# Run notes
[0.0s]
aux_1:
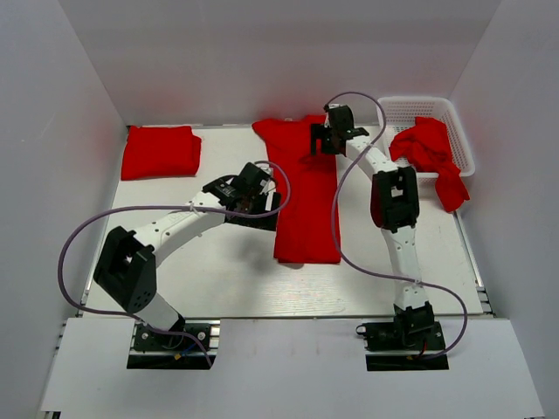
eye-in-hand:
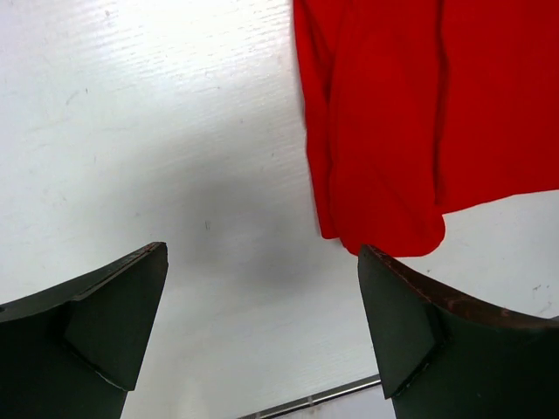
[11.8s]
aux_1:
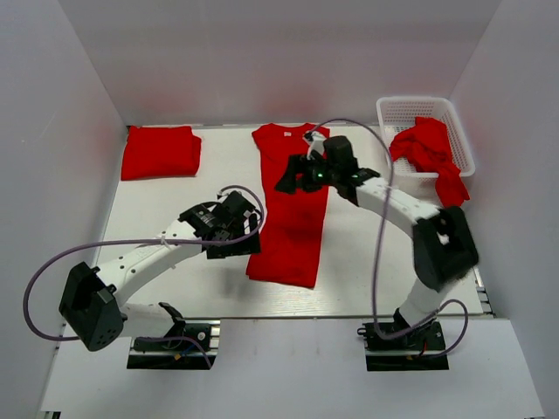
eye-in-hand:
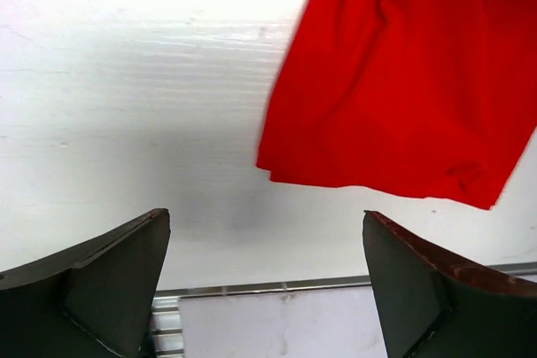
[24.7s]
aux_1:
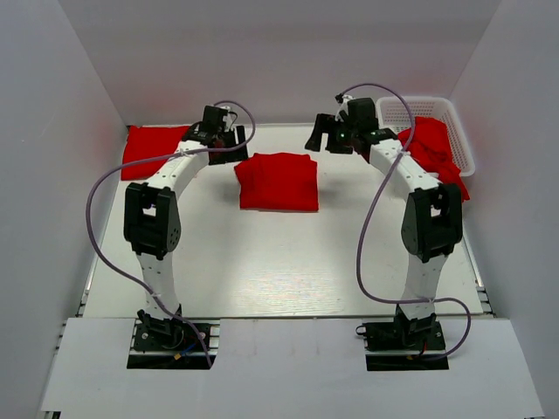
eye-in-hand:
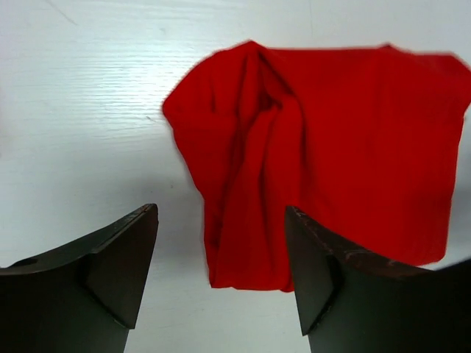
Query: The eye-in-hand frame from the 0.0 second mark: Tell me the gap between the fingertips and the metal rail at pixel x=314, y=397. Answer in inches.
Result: 9.8
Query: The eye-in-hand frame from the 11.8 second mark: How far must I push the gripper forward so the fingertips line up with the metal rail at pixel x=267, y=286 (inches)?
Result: 1.5
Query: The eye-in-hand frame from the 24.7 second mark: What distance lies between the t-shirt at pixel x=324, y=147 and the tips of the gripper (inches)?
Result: 4.7
